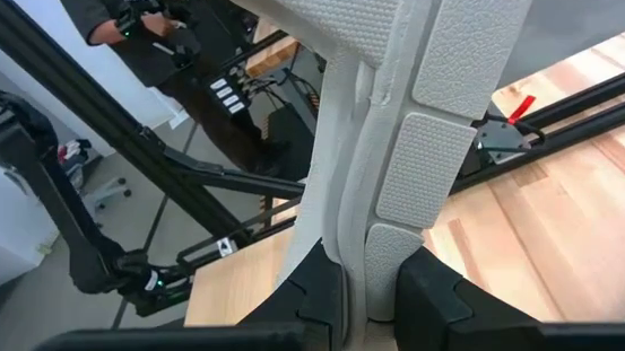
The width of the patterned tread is 0.6 in.
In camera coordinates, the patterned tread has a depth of 3.2 in.
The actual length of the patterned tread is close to 1.0 in.
